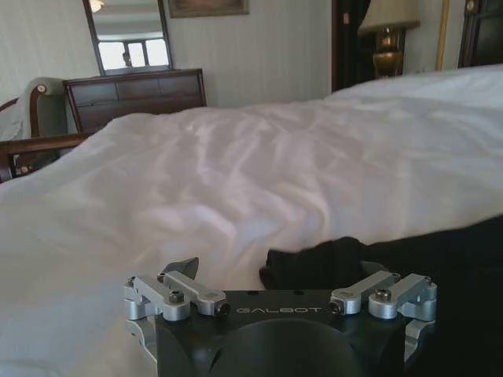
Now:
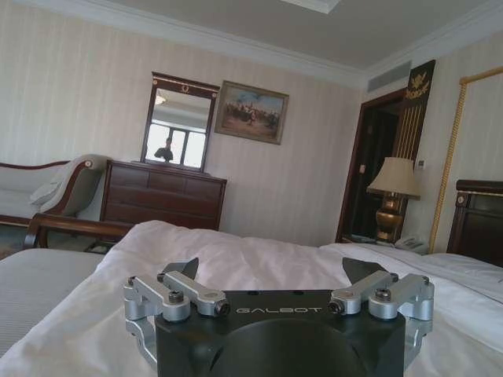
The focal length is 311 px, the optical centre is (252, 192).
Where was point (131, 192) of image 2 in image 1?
[103, 110]
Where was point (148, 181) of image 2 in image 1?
[117, 93]
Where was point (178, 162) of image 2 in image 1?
[142, 65]
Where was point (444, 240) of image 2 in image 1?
[453, 63]
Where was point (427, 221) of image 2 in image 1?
[431, 48]
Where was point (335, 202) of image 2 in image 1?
[324, 65]
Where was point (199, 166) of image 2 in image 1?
[166, 63]
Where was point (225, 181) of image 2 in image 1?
[200, 71]
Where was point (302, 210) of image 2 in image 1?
[290, 84]
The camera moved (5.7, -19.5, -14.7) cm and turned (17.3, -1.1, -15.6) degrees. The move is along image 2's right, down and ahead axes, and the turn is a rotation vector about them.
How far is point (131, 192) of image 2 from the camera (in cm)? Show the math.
In image 1: (103, 110)
Lens distortion: small
Without the rotation = (103, 110) rotated by (-17.3, 1.1, 15.6) degrees = (131, 171)
Shift in y = 171 − 192 = -21 px
Pixels from centre = 171 − 192 = -21 px
Depth = (focal length × move down − pixels from centre × move ahead) ÷ shift = (311 × (-19.5) − (-21) × (-14.7)) ÷ (-21) = (-6064.5 − 308.7) ÷ (-21) = -6373.2 ÷ (-21) = 303.5 cm
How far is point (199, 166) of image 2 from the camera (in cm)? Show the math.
In image 1: (166, 63)
Lens distortion: small
Without the rotation = (166, 63) rotated by (-17.3, 1.1, 15.6) degrees = (202, 147)
Shift in y = 147 − 166 = -19 px
Pixels from centre = 147 − 192 = -45 px
Depth = (focal length × move down − pixels from centre × move ahead) ÷ shift = (311 × (-19.5) − (-45) × (-14.7)) ÷ (-19) = (-6064.5 − 661.5) ÷ (-19) = -6726 ÷ (-19) = 354.0 cm
